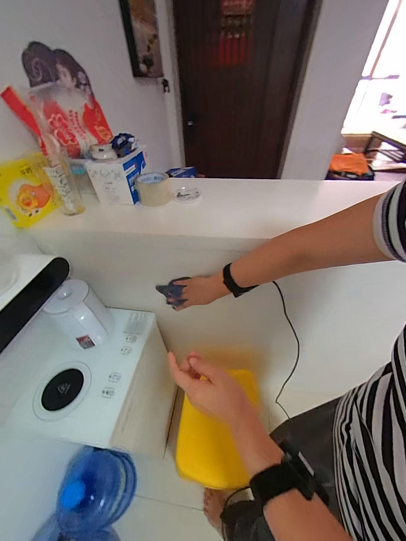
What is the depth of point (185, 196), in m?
0.565
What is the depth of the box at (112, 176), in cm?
56.6
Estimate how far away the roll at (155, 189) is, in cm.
56.9
